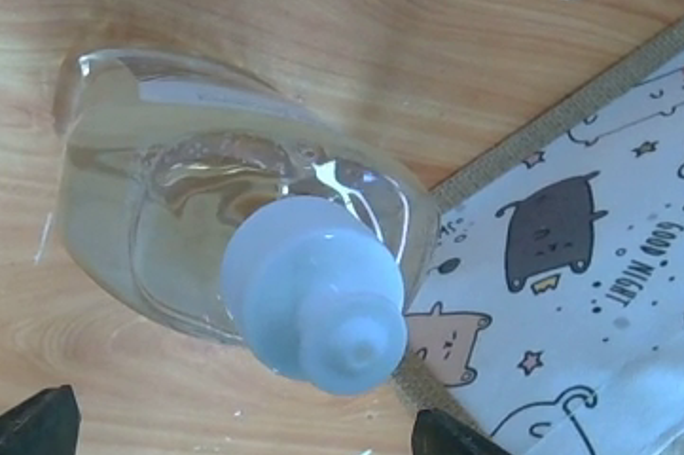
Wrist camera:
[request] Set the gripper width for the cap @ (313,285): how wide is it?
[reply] 3.8 cm.
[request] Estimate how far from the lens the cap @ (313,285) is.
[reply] 12.1 cm.
